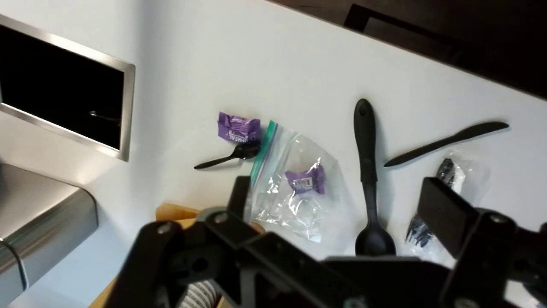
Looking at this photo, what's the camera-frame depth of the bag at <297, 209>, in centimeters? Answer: about 50.3 cm
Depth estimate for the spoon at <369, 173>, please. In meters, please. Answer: about 0.448 m
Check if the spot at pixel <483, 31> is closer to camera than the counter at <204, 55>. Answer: no
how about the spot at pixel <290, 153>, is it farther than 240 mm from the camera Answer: yes
